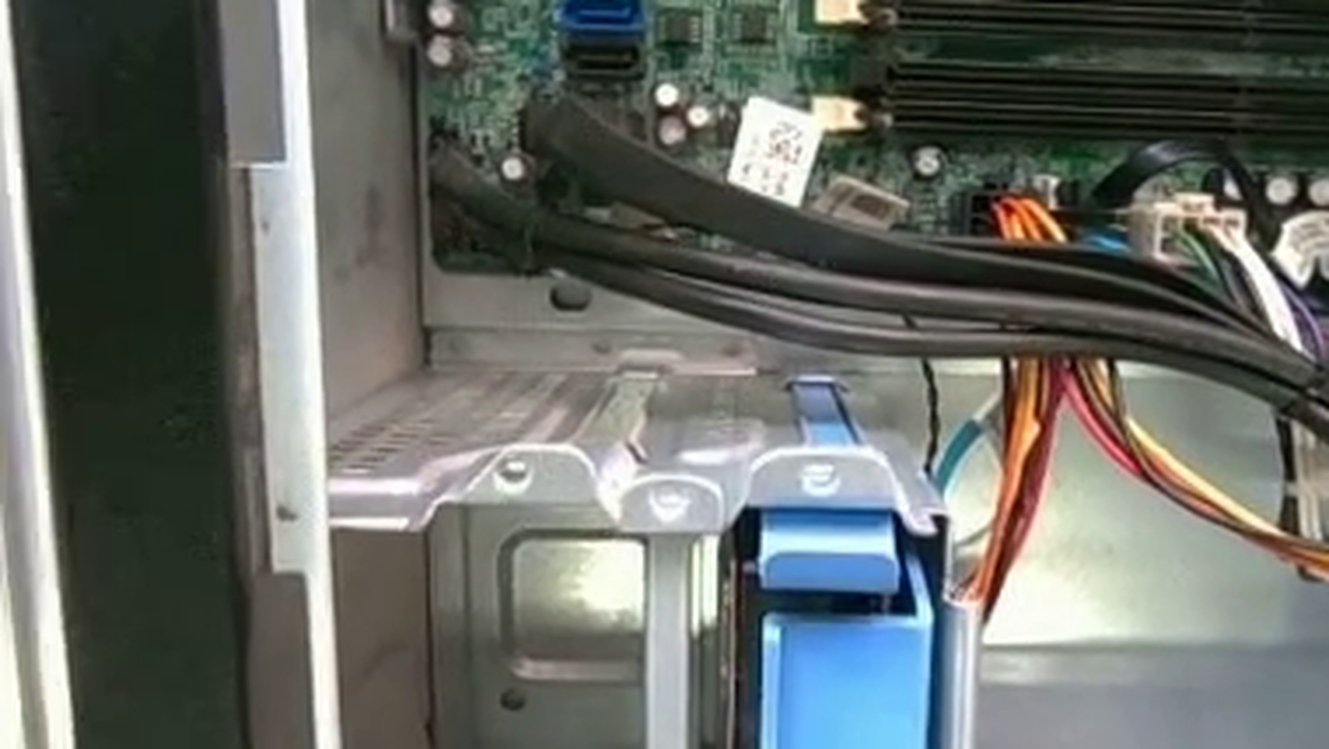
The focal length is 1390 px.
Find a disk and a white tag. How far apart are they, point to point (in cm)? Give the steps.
Disk: pixel (841, 691), depth ~ 17.2 cm
White tag: pixel (771, 159), depth ~ 22.6 cm
Offset across the image ~ 8.0 cm
Depth offset = 22.6 - 17.2 = 5.4 cm
Distance = sqrt(offset across the image**2 + depth offset**2) = sqrt(8.0**2 + 5.4**2) = 9.7 cm
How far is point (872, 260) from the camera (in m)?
0.23
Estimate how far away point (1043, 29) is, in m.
0.28
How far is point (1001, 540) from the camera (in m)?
0.26
